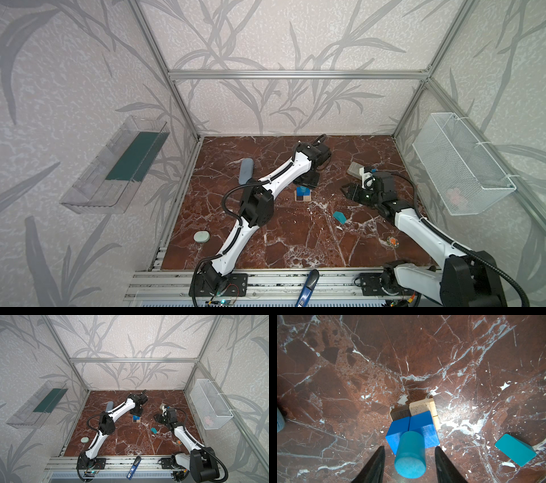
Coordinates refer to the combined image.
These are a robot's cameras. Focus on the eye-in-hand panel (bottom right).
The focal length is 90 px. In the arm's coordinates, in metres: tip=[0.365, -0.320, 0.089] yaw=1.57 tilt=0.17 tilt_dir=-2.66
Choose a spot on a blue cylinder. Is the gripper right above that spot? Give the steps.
Blue cylinder: at (410, 454)
Where the gripper would land: (410, 453)
Gap right in the image ~ 0.001 m
Gap up in the image ~ 0.008 m
Image right, in the arm's axes = (cos(yaw), sin(yaw)) = (cos(1.57), sin(1.57)) = (0.001, 1.000)
Image up, in the arm's axes = (-sin(yaw), cos(yaw)) = (-1.000, 0.001)
Move = gap right * image right + gap up * image up = 0.001 * (0.001, 1.000) + 0.008 * (-1.000, 0.001) = (-0.008, 0.001) m
Target = tip + move = (0.365, -0.320) + (-0.008, 0.001) = (0.357, -0.319) m
Length of the move = sqrt((-0.008)**2 + 0.001**2) = 0.008 m
Lined up (within 0.02 m)? 0.008 < 0.02, so yes
